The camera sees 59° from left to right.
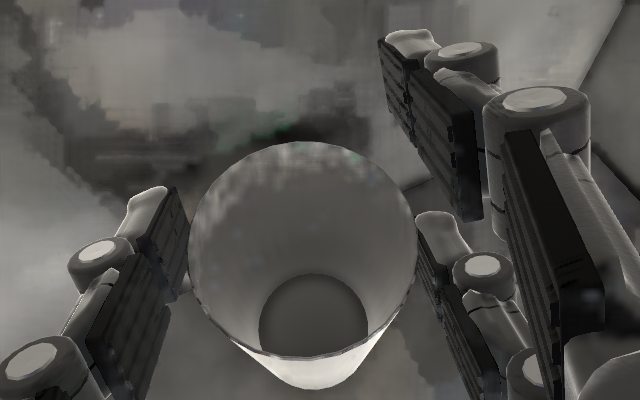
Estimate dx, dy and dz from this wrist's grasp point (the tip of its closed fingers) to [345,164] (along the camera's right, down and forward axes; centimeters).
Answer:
(1.5, -1.7, 3.1)

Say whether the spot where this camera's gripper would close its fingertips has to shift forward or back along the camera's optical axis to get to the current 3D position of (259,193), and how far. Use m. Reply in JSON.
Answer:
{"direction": "forward", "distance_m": 0.040}

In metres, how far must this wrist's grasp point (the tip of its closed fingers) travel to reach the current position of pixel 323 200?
0.050

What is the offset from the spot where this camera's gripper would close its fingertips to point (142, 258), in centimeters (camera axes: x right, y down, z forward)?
(-3.3, 0.8, -1.9)

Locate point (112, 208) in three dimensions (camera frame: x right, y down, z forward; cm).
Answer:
(-6.4, 0.3, 17.5)

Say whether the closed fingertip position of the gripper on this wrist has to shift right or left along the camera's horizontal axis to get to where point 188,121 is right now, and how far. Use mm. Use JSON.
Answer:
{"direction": "left", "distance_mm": 30}

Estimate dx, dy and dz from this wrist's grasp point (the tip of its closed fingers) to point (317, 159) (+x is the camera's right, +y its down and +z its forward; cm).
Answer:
(0.6, -1.9, 3.3)

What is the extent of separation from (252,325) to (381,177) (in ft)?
0.278

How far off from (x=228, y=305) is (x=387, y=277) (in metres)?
0.054

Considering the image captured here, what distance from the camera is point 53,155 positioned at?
0.147 m

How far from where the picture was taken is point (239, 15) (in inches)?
5.47

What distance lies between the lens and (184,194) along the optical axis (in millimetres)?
187

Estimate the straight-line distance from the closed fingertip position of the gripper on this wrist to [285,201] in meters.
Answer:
0.050

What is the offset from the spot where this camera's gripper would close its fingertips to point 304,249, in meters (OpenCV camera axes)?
(0.001, 0.014, 0.075)

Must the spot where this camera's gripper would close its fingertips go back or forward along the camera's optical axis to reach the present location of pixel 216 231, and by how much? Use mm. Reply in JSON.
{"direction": "forward", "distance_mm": 30}

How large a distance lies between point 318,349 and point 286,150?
0.087 meters

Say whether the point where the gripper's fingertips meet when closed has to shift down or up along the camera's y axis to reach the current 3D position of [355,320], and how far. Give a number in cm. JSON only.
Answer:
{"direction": "down", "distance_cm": 4.3}

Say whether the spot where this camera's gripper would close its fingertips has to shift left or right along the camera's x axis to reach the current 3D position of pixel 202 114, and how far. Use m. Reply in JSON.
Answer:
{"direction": "left", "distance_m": 0.026}

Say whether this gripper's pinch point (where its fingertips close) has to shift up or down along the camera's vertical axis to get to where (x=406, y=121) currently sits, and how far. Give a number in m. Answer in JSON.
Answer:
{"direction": "up", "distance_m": 0.023}

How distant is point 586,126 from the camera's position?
7.9cm
